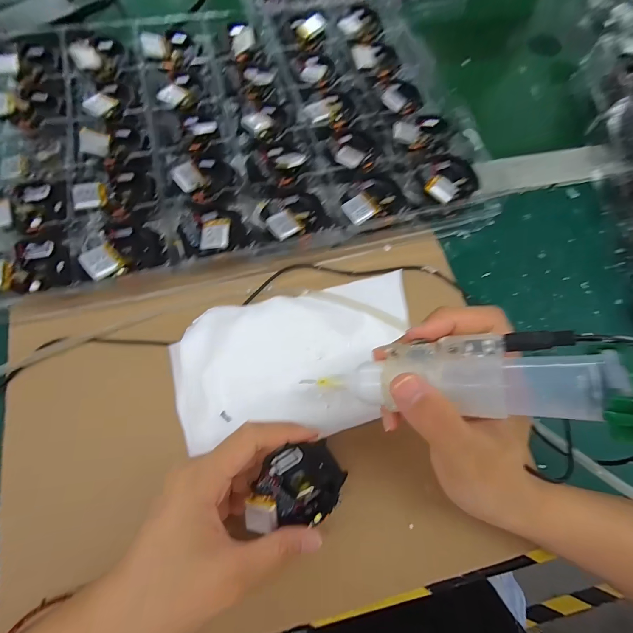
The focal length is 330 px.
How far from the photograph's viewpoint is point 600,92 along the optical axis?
380mm

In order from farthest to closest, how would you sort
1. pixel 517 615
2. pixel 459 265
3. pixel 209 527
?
1. pixel 517 615
2. pixel 459 265
3. pixel 209 527

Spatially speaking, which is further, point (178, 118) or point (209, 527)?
point (178, 118)

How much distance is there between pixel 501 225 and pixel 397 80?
0.188 metres

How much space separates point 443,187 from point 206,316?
22.0 centimetres

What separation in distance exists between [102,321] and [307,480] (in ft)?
0.646

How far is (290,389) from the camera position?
0.243 m

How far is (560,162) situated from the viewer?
1.159 feet

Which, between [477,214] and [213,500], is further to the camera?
[477,214]

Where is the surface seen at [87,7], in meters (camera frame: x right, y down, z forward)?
(-0.268, -0.359, 0.386)

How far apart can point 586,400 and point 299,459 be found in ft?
0.474

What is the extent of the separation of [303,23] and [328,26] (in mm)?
29

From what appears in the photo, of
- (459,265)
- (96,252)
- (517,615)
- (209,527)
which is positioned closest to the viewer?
(209,527)

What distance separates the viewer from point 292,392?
0.242 metres

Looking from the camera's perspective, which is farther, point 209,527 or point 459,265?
point 459,265

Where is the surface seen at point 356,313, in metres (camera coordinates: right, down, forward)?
(0.033, -0.002, 0.277)

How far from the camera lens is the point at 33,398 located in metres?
0.242

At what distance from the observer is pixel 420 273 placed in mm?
295

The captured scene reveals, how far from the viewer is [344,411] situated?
24.1cm

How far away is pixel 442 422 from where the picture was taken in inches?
5.60

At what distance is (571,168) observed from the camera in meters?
0.355

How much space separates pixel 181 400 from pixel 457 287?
0.814 ft

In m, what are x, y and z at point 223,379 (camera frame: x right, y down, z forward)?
(-0.070, 0.048, 0.241)
